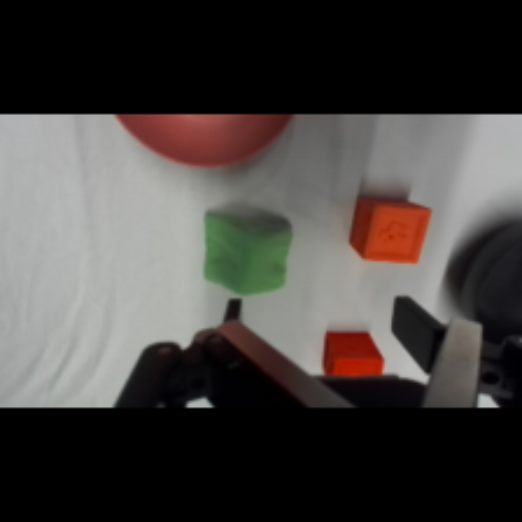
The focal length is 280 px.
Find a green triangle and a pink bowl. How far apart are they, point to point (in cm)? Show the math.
Green triangle: at (245, 248), depth ≈ 27.9 cm
Pink bowl: at (203, 138), depth ≈ 27.6 cm
Offset in the image plane ≈ 11.5 cm
Depth offset = 27.9 − 27.6 = 0.3 cm
Distance = √(offset in the image plane² + depth offset²) = √(11.5² + 0.3²) = 11.5 cm
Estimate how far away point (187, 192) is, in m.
0.311
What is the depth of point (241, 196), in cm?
31.2
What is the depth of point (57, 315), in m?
0.364
